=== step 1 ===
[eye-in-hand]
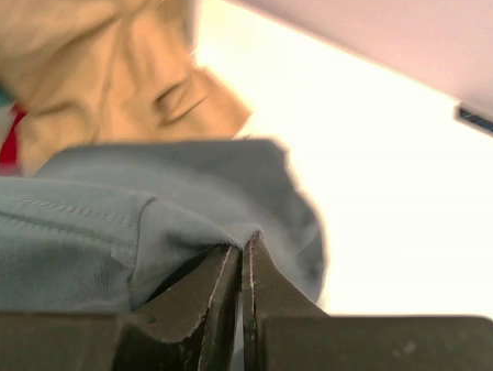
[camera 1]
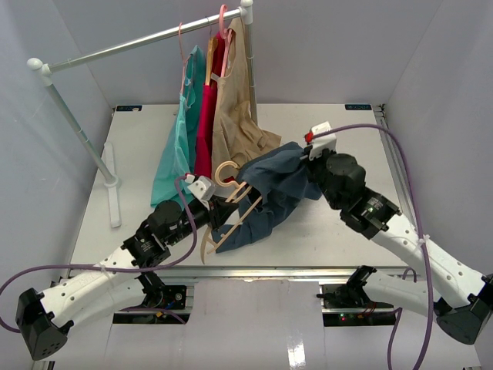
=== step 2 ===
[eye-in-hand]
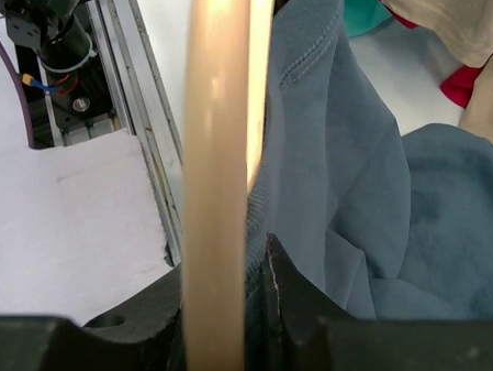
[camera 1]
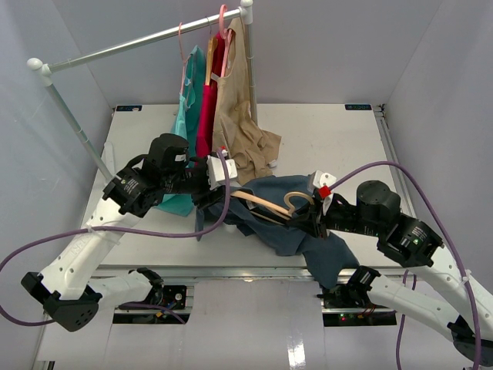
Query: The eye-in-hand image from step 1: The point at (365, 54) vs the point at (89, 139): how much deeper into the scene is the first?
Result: 8.6 inches
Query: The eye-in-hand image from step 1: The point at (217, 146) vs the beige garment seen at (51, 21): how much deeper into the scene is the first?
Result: 3.5 inches
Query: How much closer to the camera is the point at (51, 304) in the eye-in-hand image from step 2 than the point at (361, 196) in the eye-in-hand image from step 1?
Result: 4.0 inches
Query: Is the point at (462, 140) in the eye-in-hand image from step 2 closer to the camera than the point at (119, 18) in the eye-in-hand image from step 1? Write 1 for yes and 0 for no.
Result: 1
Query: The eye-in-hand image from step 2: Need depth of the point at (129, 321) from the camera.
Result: 2.9 inches
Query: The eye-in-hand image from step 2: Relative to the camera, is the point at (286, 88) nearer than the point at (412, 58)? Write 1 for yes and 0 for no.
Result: 1
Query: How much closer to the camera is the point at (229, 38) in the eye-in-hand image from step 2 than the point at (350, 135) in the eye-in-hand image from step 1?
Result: 20.0 inches
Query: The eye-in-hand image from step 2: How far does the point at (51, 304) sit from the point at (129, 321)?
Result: 16.3 inches
